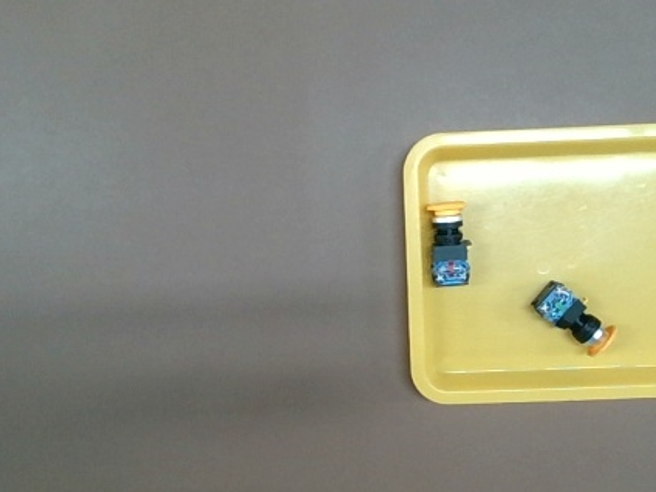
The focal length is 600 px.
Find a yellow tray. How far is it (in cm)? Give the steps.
Pixel: (639, 212)
Endpoints: (580, 129), (589, 398)
Size in the image = √((589 − 580)² + (398 − 129)²) = 269 px
Real size ≈ 26.3 cm
Distance = focal length × real size ÷ size in the image = 600 × 26.3 ÷ 269 = 58.7 cm
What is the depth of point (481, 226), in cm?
59.9
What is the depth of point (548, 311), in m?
0.584
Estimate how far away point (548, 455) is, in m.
0.633
